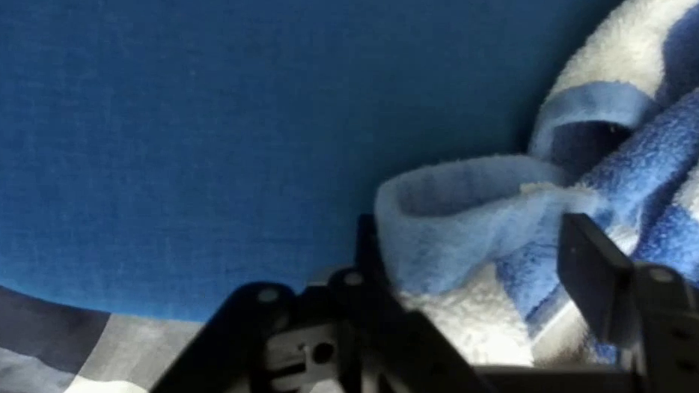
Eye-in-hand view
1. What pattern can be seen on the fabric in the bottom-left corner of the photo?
It has a pattern of dark, grey and white blocks, like large checks.
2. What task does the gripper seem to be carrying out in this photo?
It seems to be grasping or handling a towel, perhaps to move or fold it.
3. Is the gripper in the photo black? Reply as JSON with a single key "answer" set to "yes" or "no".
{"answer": "yes"}
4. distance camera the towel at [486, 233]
14.6 centimetres
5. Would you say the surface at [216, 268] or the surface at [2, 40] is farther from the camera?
the surface at [216, 268]
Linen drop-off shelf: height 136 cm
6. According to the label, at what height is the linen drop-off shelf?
The linen drop-off shelf is at a height of 136 cm.
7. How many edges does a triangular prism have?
Nine edges
